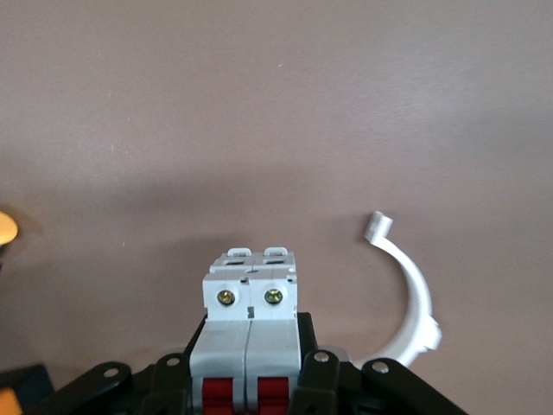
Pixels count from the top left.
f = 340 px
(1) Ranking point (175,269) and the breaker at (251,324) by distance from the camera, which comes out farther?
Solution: point (175,269)
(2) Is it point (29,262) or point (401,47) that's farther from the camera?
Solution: point (29,262)
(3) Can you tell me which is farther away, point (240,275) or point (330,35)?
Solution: point (330,35)
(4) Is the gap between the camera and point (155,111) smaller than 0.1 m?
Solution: no
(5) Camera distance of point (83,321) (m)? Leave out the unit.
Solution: 0.258
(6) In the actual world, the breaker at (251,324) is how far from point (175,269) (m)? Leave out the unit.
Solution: 0.142
